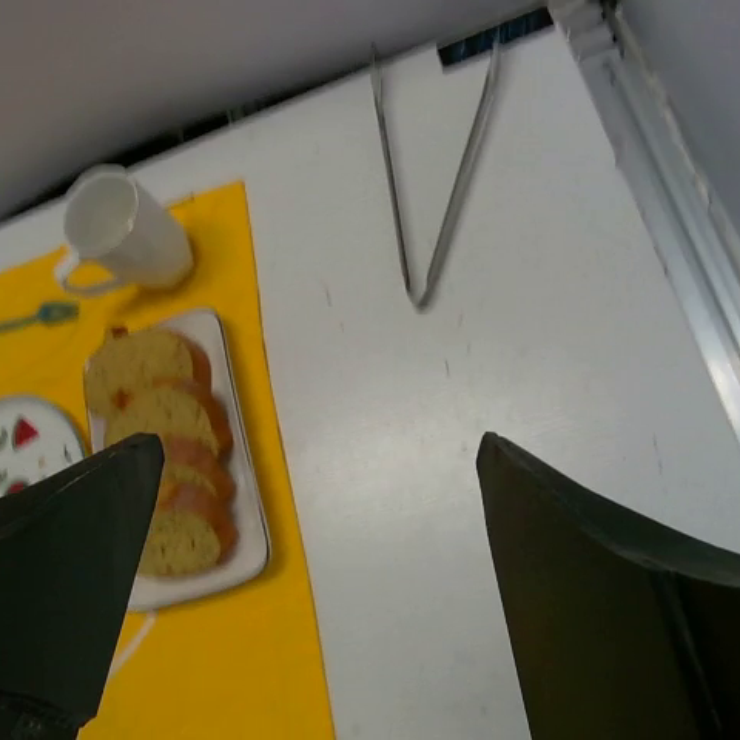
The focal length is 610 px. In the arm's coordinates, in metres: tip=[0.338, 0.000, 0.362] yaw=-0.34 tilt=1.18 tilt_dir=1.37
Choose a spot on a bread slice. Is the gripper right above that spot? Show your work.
Bread slice: at (191, 532)
Going straight down, the gripper lands at: (479, 514)
Gap right in the picture ~ -0.226 m
Gap up in the picture ~ -0.016 m
Picture right, in the arm's axes = (cos(yaw), sin(yaw)) = (cos(-0.34), sin(-0.34)) = (0.943, -0.333)
Picture up, in the arm's axes = (-sin(yaw), cos(yaw)) = (0.333, 0.943)
Move = gap right * picture right + gap up * picture up = -0.226 * (0.943, -0.333) + (-0.016) * (0.333, 0.943) = (-0.218, 0.060) m
Goal = tip + move = (0.338, 0.000) + (-0.218, 0.060) = (0.120, 0.060) m
Distance to move = sqrt((-0.218)**2 + 0.060**2) = 0.226 m
Lined up (within 0.02 m)? 0.226 >= 0.02, so no
